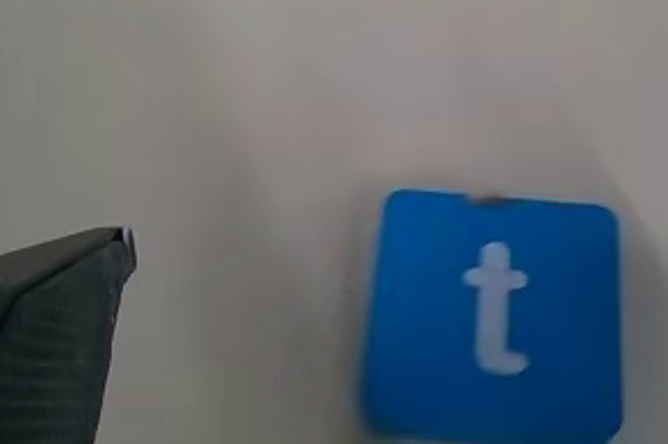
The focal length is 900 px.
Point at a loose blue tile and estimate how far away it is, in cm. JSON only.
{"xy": [491, 315], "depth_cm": 10.8}
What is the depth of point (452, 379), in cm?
10.5
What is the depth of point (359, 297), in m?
0.122
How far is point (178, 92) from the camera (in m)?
0.137
